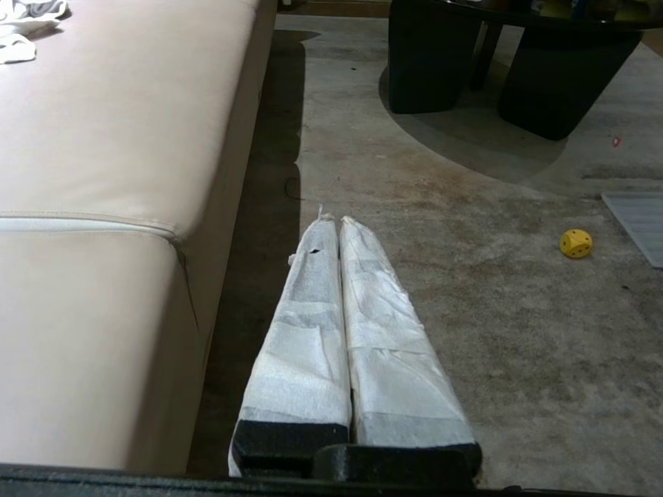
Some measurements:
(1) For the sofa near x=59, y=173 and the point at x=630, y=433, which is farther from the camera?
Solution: The point at x=630, y=433 is further.
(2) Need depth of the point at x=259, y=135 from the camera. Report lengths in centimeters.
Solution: Estimated at 138.6 cm.
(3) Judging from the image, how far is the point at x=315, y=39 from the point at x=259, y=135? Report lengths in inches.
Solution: Looks like 32.5 in.
